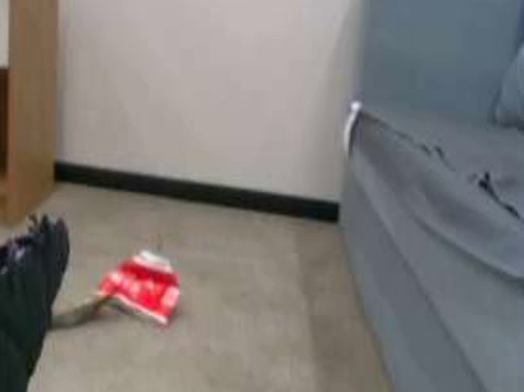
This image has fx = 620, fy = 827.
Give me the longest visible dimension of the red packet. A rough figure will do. About 0.14 m.
